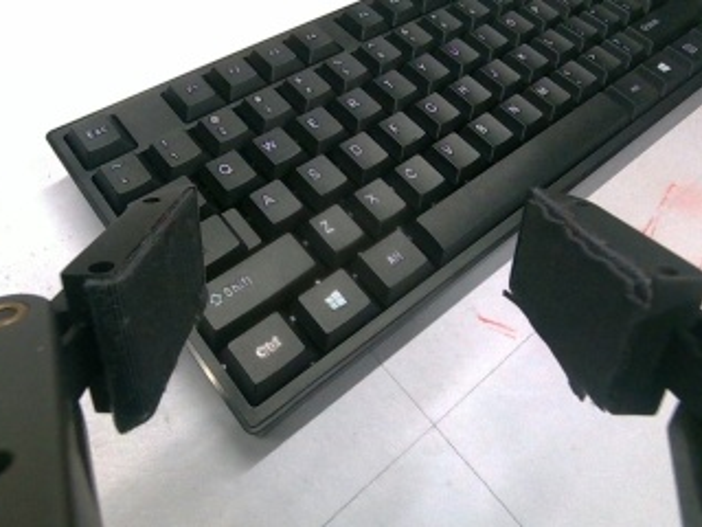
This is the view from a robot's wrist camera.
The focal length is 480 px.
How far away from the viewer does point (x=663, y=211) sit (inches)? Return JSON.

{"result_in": 7.7}

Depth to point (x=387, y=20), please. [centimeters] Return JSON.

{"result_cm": 21.4}

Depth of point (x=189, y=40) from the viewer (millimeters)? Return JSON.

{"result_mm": 217}

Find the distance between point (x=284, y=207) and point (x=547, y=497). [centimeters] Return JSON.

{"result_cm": 11.3}

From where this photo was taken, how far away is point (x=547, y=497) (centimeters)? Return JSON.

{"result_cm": 13.3}

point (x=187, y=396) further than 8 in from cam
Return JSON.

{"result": false}

